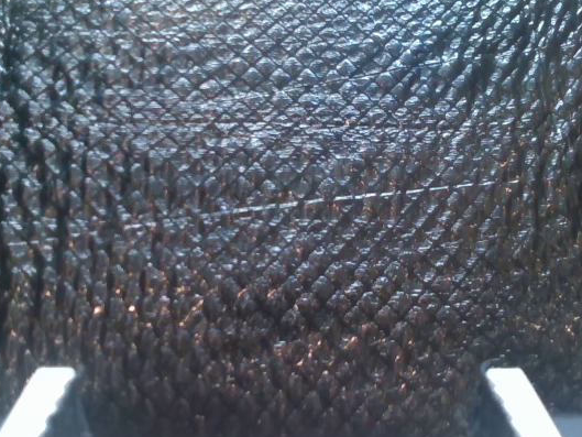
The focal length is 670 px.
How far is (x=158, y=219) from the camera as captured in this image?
26.6 cm

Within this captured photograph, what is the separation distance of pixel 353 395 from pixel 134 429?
0.081 m

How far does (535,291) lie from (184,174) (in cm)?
15.2

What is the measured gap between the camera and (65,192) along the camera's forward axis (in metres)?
0.265

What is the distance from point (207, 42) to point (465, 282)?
0.500 ft

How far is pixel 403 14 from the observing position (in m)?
0.322

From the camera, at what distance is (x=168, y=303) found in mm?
255

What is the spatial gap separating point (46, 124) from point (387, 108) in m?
0.146

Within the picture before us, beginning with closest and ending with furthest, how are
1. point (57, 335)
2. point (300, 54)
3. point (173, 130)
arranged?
point (57, 335)
point (173, 130)
point (300, 54)

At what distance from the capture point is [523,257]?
28.3 cm

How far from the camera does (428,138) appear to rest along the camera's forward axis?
0.980 feet

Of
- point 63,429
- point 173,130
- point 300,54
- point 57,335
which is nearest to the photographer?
point 63,429

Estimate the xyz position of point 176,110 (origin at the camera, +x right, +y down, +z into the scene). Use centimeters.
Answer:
(-4.8, -4.6, 28.4)

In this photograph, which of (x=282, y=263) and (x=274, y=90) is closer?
(x=282, y=263)

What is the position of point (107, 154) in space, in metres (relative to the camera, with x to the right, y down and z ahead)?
(-0.074, -0.026, 0.272)

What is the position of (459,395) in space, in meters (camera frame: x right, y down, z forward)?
(0.064, 0.068, 0.259)

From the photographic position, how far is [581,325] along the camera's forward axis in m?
0.275

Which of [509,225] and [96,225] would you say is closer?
[96,225]

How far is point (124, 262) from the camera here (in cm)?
25.8

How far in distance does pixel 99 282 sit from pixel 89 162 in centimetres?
5.0

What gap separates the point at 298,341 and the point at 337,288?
2.6cm

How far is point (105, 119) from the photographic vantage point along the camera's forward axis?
27.8 cm

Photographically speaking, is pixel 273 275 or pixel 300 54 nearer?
pixel 273 275
